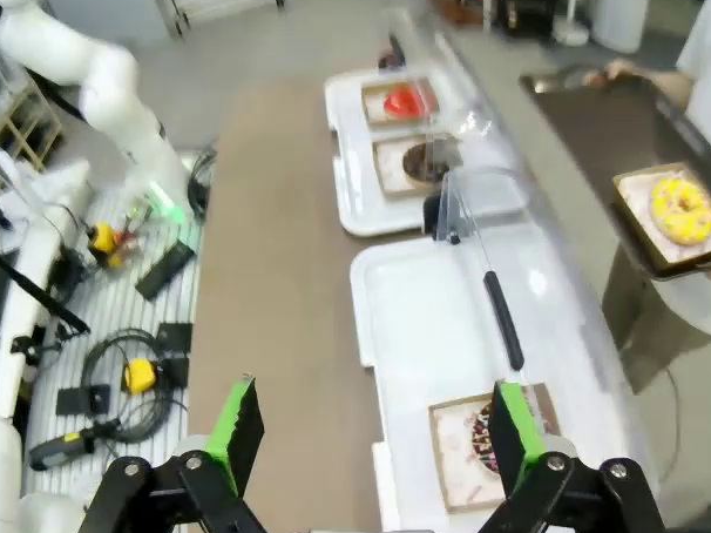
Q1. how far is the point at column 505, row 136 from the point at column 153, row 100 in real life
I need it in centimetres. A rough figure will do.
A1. It's about 305 cm.

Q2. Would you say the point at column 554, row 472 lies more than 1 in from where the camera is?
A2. Yes.

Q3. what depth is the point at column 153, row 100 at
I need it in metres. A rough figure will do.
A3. It's 2.79 m away.

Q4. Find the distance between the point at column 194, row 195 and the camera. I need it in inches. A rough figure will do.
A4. Its depth is about 38 in.

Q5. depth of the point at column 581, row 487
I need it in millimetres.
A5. That's 82 mm.

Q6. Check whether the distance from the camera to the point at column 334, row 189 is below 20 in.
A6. No.

